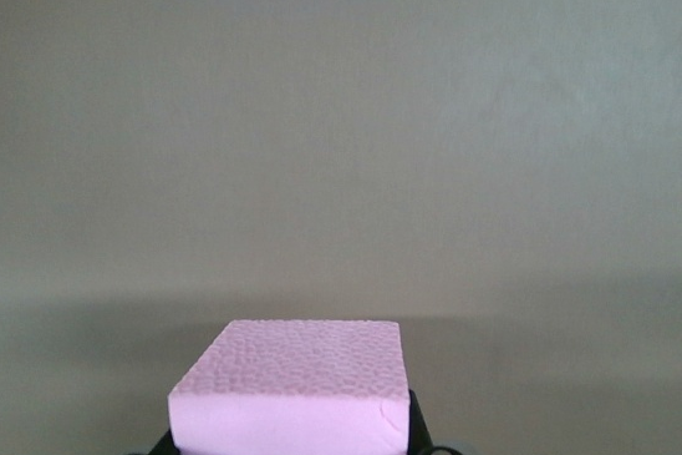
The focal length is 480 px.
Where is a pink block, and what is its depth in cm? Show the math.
Location: (290, 411)
Opposite edges: (171, 425), (407, 425)
Apparent size = 407 − 171 = 236 px
Physical size ≈ 5.9 cm
Distance from the camera = focal length × physical size / apparent size = 480 × 5.9 / 236 = 12.0 cm
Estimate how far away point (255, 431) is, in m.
0.118
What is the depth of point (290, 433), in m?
0.117
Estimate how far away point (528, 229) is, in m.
0.219
